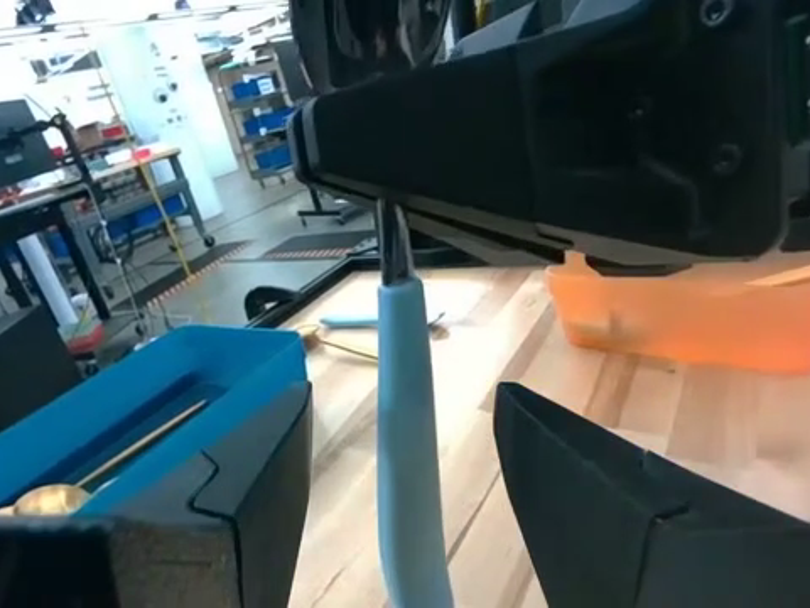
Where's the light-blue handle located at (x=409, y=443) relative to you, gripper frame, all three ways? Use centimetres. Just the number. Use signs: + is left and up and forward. [0.0, -0.7, -0.4]
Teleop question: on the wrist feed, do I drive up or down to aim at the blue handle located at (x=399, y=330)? up
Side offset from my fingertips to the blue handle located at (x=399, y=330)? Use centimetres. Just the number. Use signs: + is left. 0.2
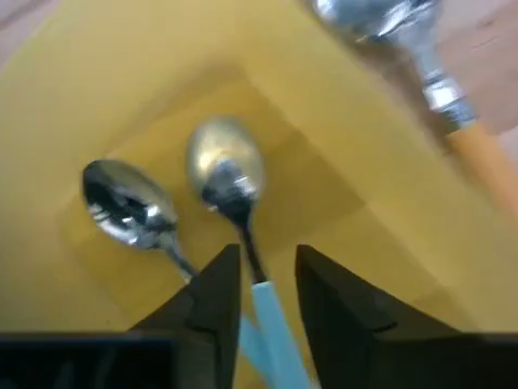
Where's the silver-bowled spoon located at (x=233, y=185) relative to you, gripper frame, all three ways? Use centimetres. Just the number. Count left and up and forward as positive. [1.2, 1.6, 2.3]
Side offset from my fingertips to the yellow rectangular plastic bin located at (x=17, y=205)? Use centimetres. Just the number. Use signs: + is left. 10.6
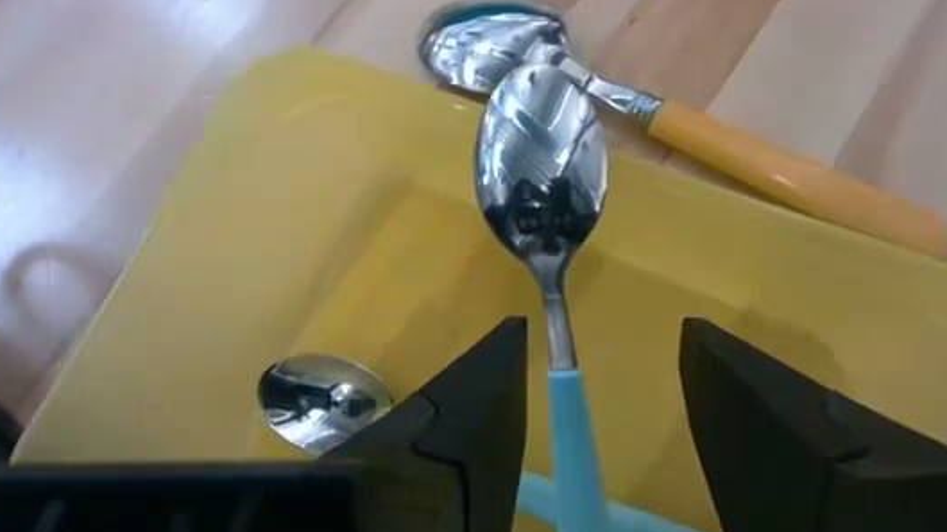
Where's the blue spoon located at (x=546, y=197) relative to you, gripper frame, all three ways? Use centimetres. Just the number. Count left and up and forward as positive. [1.1, 2.3, 1.9]
